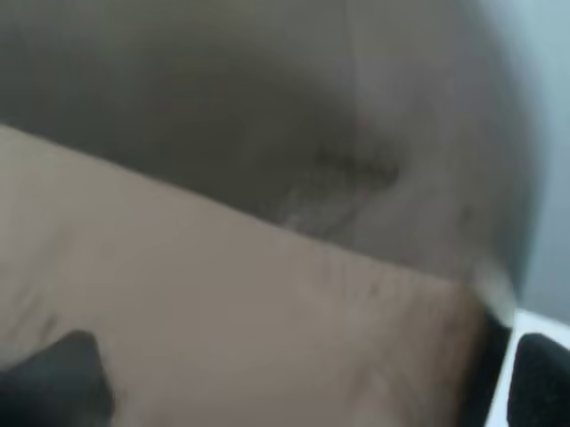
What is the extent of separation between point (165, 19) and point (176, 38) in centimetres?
1.8

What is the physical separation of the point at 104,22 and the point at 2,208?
19.7 cm

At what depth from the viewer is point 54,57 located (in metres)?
0.467

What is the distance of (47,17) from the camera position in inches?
18.43

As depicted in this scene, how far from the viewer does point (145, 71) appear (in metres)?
0.434

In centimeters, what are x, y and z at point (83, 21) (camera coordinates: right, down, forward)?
(-16.9, -16.1, 45.5)

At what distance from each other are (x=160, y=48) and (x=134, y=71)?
0.098 ft

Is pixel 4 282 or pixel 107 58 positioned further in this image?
pixel 107 58

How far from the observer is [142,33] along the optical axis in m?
0.433

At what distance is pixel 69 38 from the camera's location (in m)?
0.461

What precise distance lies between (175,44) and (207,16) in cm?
3.4

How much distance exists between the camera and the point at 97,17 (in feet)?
1.474

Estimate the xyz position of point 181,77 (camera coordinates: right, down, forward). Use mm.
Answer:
(-82, -107, 423)

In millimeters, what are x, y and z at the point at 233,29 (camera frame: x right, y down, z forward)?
(-39, -137, 404)

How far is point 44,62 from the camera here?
0.471 m

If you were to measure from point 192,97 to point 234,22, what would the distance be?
64 mm

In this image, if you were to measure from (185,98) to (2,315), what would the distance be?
216 mm

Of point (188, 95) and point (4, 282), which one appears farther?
point (188, 95)

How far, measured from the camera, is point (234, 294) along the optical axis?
10.46 inches

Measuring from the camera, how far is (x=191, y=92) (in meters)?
0.421
